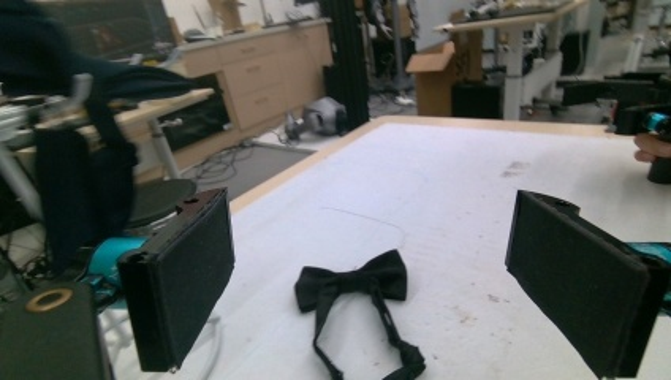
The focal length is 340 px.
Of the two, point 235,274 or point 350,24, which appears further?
point 350,24

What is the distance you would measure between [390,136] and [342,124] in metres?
2.019

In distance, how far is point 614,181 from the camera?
395mm

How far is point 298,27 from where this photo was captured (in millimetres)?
3239

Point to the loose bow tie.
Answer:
[356, 285]

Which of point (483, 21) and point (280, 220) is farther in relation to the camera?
point (483, 21)

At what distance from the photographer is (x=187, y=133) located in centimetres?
270.2

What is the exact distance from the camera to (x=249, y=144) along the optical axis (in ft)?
9.595

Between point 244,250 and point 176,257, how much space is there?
1.122 ft

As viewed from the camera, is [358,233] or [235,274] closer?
[235,274]

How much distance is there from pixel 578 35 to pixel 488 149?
10.236 ft

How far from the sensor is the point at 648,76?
14.16 inches

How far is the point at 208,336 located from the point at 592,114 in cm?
267.6

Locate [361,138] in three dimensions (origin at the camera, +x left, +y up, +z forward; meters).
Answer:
(-0.050, 0.099, 0.665)

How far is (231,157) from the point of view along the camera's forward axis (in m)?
2.734

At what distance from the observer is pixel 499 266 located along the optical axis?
305 millimetres

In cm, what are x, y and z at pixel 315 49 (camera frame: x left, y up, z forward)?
(20.2, 140.6, 344.9)

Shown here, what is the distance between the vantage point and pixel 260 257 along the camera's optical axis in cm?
37.8
